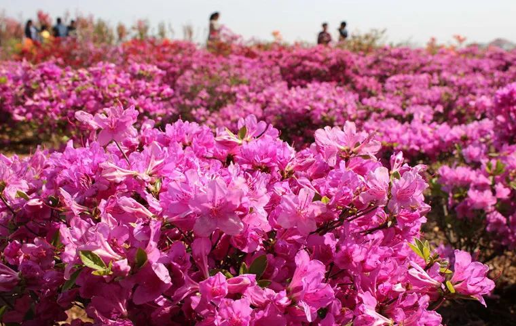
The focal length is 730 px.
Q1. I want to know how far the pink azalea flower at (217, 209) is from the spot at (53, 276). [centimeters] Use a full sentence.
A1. As the crow flies, the pink azalea flower at (217, 209) to the spot at (53, 276) is 17.2 centimeters.

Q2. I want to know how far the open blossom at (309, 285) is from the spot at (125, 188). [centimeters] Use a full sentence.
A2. As the crow flies, the open blossom at (309, 285) to the spot at (125, 188) is 19.9 centimeters.

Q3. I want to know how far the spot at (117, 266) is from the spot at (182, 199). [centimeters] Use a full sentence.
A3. As the crow flies, the spot at (117, 266) to the spot at (182, 199) is 8.5 centimeters.

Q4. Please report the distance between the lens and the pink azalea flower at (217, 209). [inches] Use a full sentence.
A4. In camera coordinates, the pink azalea flower at (217, 209) has a depth of 26.4 inches.

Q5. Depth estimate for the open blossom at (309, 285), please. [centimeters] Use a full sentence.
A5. The open blossom at (309, 285) lies at roughly 67.7 centimeters from the camera.

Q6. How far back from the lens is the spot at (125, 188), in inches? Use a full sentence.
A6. Seen from the camera, the spot at (125, 188) lies at a depth of 27.8 inches.

